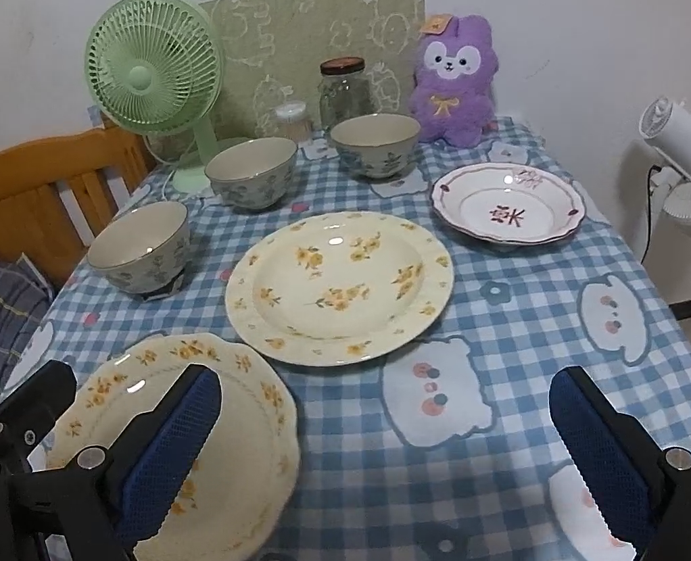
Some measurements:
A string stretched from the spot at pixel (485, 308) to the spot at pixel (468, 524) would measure 194mm.
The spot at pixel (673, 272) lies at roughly 966mm from the camera.
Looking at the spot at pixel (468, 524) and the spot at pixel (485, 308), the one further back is the spot at pixel (485, 308).
